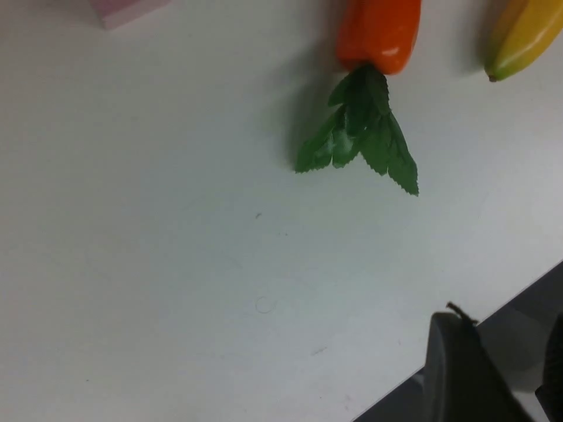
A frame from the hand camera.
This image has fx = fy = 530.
The range from the camera to the spot at (462, 54) is 12.4 in.
The depth of the spot at (386, 279) exceeds that of the spot at (355, 66) by 1.9 in.
From the lens, the spot at (19, 27) is about 10.2 in away.
In camera coordinates, the spot at (458, 204) has a depth of 13.0 in.
In camera coordinates, the spot at (213, 119) has a depth of 11.2 in.
